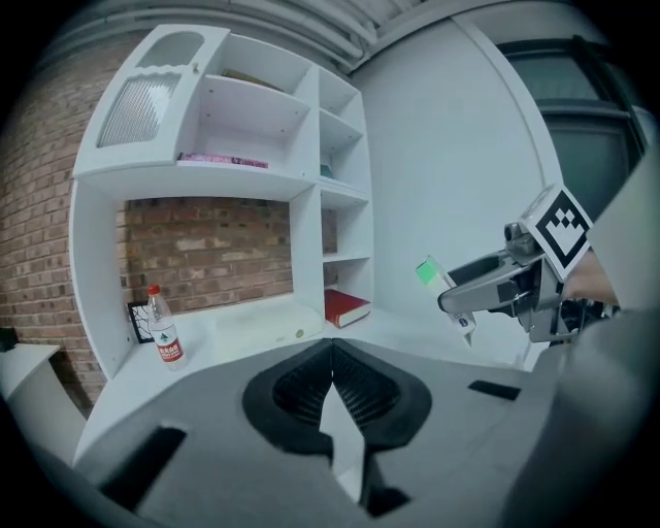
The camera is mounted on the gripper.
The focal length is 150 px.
Prompt: What's the range from the camera to the point at (450,197) (cm)? A rough figure will do. Leave out the unit.
Response: 65

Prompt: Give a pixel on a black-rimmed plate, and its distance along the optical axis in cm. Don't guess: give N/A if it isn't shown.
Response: N/A

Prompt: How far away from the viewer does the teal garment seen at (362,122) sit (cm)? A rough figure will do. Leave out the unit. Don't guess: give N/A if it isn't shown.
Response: N/A

Prompt: Please tell me the depth of the point at (403,345) as seen from the camera. Answer in cm. A rough figure will do. Leave out the unit.
Response: 41

